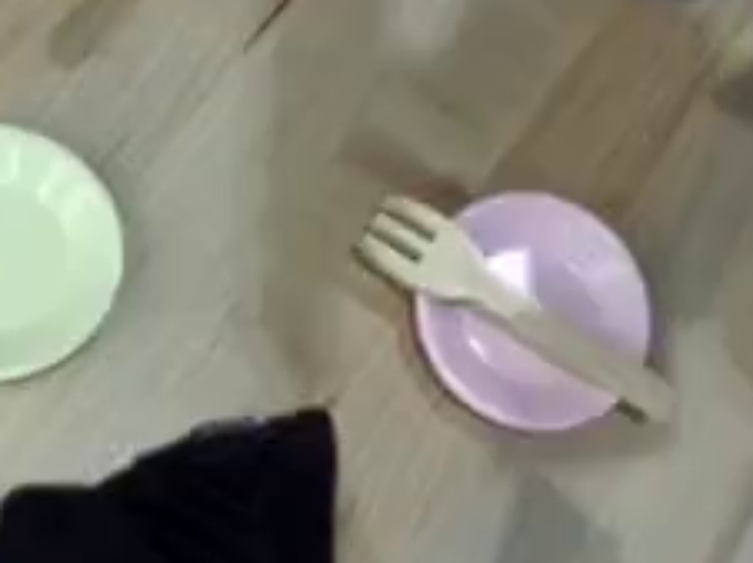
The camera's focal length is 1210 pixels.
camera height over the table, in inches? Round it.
14
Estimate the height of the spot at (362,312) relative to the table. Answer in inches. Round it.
0
